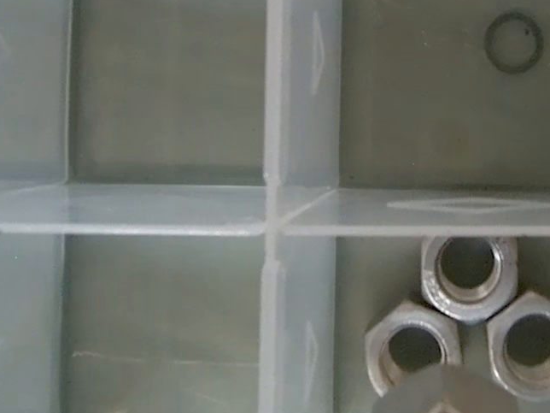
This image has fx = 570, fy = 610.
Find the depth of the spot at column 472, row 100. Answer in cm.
14.3 centimeters
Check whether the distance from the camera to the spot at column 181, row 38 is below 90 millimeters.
no
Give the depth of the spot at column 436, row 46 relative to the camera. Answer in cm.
14.4 centimeters
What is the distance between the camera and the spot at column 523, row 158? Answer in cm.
14.1 centimeters
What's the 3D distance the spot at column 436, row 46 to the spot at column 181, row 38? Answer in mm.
68 millimeters
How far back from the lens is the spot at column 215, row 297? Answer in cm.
16.6 centimeters
